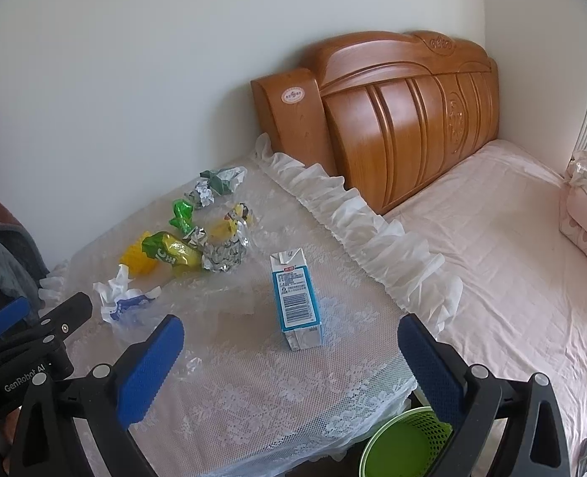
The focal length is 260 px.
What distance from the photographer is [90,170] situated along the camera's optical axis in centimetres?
45.4

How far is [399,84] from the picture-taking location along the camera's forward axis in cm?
63.8

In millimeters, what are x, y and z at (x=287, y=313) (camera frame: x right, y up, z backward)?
(-6, -77, -258)

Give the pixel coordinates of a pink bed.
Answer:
(521, 270)

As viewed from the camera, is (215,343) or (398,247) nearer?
(215,343)

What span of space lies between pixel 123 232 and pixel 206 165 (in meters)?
0.267

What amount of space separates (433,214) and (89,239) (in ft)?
3.519

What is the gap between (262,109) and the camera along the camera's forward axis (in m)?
0.543

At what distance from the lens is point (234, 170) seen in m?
0.519

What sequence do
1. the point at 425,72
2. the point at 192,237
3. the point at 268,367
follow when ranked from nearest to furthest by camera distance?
the point at 268,367
the point at 192,237
the point at 425,72

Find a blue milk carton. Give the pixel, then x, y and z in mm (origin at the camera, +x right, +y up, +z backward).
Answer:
[295,300], at (2, -65, -268)

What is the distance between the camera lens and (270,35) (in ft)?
1.608

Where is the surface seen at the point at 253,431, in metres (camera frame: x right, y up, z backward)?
(-0.044, -0.215, -0.227)

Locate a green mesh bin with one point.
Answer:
[404, 455]

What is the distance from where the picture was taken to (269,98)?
0.500 m

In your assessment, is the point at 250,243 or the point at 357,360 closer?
the point at 357,360

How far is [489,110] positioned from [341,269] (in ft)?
4.339

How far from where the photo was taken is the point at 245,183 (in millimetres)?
545

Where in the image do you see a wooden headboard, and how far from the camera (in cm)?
(396, 115), 65.8 cm

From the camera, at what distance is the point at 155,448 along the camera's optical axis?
20.9cm

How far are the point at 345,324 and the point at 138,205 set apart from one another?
22.16 inches
